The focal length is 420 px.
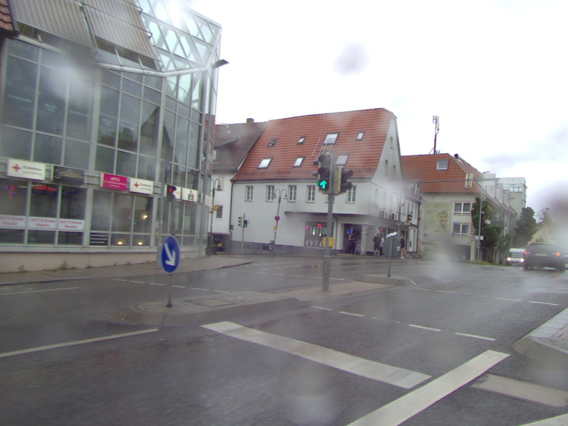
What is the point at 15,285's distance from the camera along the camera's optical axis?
11.7 meters

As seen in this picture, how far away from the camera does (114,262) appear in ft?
46.4

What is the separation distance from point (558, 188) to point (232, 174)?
34045 mm

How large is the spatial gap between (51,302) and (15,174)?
12.1 ft

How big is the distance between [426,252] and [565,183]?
3217 centimetres

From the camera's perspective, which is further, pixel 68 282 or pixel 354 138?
pixel 354 138

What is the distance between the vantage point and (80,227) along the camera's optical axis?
42.7 ft

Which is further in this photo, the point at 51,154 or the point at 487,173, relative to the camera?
the point at 487,173

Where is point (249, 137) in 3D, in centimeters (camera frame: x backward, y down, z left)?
(-4113, -703, 335)

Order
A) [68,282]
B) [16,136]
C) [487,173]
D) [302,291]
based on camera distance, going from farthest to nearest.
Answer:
[487,173]
[68,282]
[16,136]
[302,291]

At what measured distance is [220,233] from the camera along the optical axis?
4025cm

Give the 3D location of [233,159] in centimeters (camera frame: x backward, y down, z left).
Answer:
(-3884, -473, 467)

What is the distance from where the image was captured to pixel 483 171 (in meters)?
29.4

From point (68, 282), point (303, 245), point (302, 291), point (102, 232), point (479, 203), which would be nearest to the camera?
point (302, 291)

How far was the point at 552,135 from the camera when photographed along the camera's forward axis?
5.57 m

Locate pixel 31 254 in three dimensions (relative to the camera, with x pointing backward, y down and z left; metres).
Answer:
(-12.11, 1.16, 7.34)

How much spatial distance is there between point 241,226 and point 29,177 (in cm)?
2321

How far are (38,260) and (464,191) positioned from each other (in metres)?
54.1

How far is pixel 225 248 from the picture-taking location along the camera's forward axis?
3787 cm

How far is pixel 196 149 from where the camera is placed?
1788 cm

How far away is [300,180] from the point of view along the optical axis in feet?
114

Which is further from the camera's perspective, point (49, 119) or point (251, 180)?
point (251, 180)

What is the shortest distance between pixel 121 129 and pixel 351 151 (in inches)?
888
